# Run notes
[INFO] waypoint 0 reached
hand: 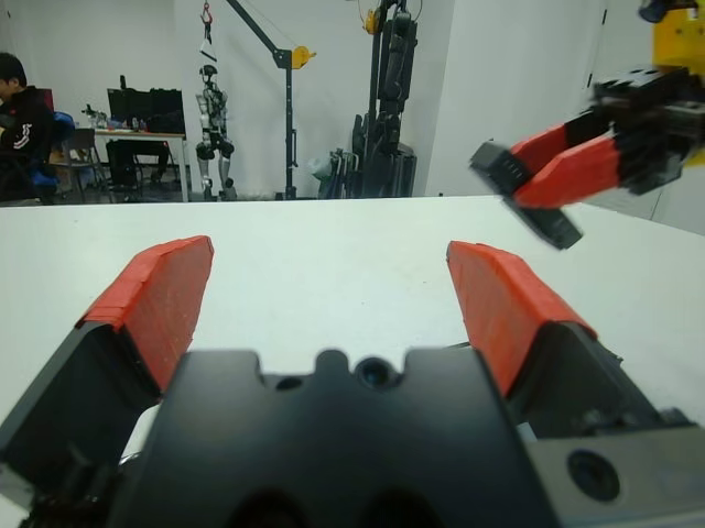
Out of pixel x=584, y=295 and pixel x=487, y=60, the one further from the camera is pixel x=487, y=60.
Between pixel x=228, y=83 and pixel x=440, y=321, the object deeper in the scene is pixel x=228, y=83.
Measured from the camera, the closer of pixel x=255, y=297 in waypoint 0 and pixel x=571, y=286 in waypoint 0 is pixel x=255, y=297 in waypoint 0.
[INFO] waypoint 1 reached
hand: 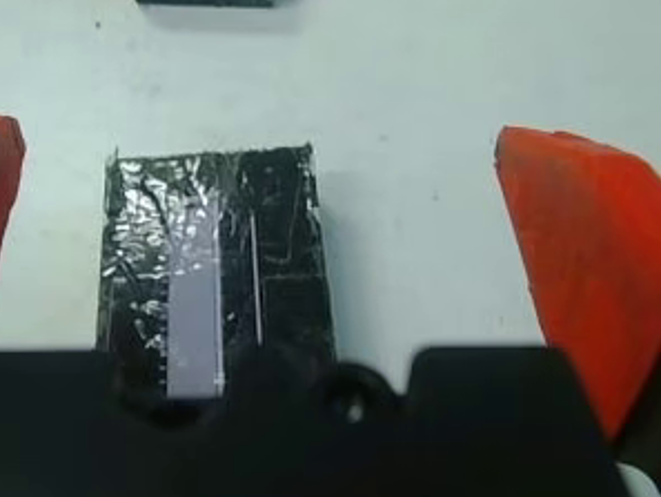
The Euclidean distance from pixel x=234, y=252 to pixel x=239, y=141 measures 0.05m.
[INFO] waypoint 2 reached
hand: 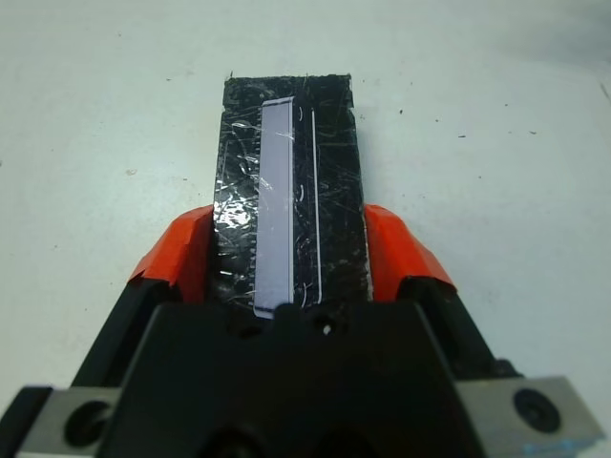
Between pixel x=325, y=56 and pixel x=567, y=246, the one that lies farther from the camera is pixel x=325, y=56.
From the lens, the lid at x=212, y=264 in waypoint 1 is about 0.16m away.
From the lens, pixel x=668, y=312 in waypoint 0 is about 0.35m away.
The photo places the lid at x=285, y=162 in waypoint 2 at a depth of 0.12m.
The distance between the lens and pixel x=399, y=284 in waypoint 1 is 0.18m.
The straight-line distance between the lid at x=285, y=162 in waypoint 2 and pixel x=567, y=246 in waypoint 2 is 0.15m.
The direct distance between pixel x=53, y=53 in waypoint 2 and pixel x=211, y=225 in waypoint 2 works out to 0.21m.
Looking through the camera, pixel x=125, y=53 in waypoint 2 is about 0.20m away.
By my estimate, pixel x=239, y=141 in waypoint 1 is 0.20m from the camera.
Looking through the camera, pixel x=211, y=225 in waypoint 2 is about 0.12m away.
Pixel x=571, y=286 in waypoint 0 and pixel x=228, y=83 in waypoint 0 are 3.00m apart.
